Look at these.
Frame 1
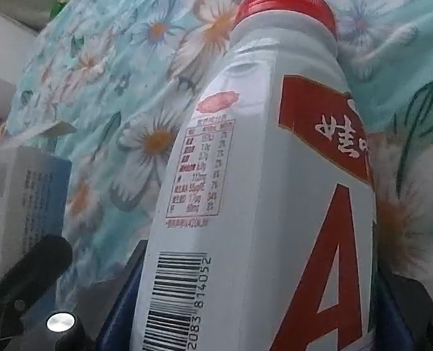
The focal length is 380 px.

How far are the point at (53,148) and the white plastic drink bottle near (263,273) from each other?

11.5 inches

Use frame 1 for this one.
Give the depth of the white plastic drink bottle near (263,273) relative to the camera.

3.0 inches

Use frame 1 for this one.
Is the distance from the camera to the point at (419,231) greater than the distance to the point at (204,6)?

No

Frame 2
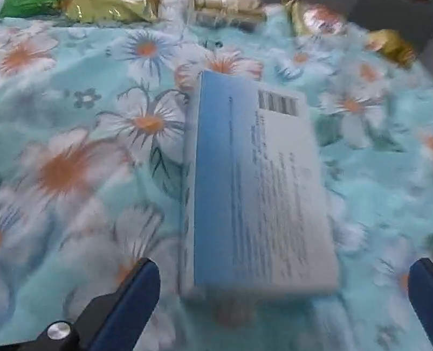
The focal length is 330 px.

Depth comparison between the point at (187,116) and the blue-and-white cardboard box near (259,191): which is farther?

The point at (187,116)

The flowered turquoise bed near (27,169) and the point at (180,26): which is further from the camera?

The point at (180,26)

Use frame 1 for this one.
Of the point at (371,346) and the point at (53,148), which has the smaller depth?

The point at (371,346)

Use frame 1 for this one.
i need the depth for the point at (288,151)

3.4 inches

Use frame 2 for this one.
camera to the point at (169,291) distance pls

6.0 inches

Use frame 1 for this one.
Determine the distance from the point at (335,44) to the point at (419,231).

2.7 inches

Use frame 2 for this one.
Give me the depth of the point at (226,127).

6.7 inches

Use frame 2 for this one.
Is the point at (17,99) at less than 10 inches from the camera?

Yes

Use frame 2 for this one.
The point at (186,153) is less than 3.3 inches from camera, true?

No

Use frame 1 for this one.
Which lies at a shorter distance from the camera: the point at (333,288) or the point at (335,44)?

The point at (333,288)

